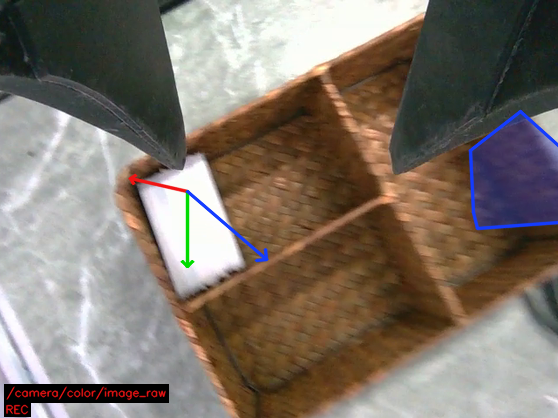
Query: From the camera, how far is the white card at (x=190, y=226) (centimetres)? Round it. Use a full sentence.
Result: The white card at (x=190, y=226) sits 25 cm from the camera.
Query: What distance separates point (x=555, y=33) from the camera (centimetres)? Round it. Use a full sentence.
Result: Along the camera's viewing axis, point (x=555, y=33) is 6 cm out.
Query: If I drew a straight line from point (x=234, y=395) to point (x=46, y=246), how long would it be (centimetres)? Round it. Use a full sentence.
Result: The actual distance between point (x=234, y=395) and point (x=46, y=246) is close to 20 cm.
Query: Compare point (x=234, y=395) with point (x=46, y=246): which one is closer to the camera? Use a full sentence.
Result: When point (x=234, y=395) and point (x=46, y=246) are compared by distance to the camera, the closer is point (x=234, y=395).
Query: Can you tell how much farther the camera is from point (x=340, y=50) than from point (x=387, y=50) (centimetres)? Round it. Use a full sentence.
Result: Seen from the camera, point (x=340, y=50) lies further off than point (x=387, y=50) by about 6 cm.
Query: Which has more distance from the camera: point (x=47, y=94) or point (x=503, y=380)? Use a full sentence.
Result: Measured from the camera, the farther of point (x=503, y=380) and point (x=47, y=94) is point (x=503, y=380).
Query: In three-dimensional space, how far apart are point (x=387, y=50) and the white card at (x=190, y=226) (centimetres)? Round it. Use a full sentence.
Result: Between point (x=387, y=50) and the white card at (x=190, y=226), the distance is 19 cm.
